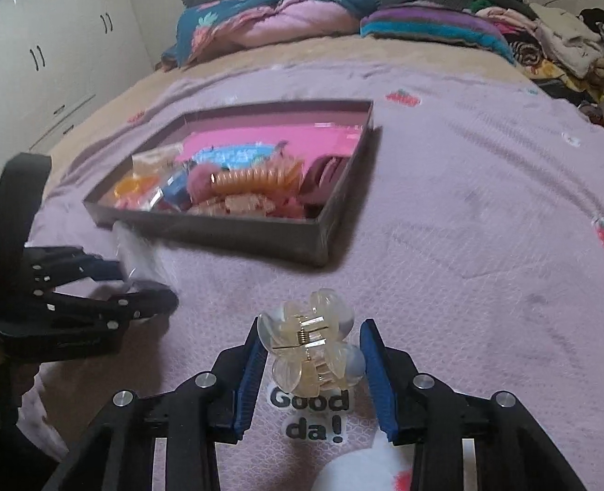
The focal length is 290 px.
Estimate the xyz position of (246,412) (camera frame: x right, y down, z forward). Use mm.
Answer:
(-17, 48, 71)

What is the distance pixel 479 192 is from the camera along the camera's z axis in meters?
0.212

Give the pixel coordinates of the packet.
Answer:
(134, 248)

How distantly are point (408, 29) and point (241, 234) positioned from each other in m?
1.114

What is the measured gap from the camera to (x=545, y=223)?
0.579 feet

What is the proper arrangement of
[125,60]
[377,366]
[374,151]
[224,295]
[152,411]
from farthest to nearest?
[125,60], [374,151], [224,295], [377,366], [152,411]

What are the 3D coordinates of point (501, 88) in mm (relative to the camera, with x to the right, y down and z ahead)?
(398, -327, 406)

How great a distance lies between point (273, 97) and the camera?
0.436m

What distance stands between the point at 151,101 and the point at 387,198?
35.91 inches

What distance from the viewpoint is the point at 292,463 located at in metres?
0.116

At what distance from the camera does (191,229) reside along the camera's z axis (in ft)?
0.694

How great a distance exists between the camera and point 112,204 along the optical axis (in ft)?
1.016

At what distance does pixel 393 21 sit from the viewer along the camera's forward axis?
80.8cm

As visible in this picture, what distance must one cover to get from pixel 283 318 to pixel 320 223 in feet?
0.226

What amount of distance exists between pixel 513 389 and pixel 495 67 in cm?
85.9

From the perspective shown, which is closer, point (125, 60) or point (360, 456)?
point (360, 456)

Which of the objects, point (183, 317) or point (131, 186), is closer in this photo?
point (183, 317)

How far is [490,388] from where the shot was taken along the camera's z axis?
0.116 m
